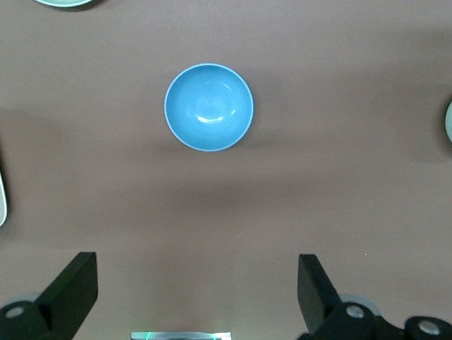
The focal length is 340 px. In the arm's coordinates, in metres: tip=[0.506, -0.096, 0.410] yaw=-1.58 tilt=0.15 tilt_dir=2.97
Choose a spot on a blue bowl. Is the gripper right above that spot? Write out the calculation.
Blue bowl: pixel (209, 99)
Going straight down, the gripper lands at: (220, 113)
Offset right in the image: about -0.016 m
Offset up in the image: about 0.022 m
Image right, in the arm's axes = (cos(yaw), sin(yaw)) = (cos(-1.58), sin(-1.58)) = (-0.009, -1.000)
Image up, in the arm's axes = (-sin(yaw), cos(yaw)) = (1.000, -0.009)
Move = offset right * image right + offset up * image up = -0.016 * (-0.009, -1.000) + 0.022 * (1.000, -0.009) = (0.022, 0.016) m
Target = tip + move = (0.506, -0.096) + (0.022, 0.016) = (0.528, -0.080) m
Distance to move = sqrt(0.022^2 + 0.016^2) = 0.027 m
Lined up (within 0.02 m)? 0.027 >= 0.02, so no
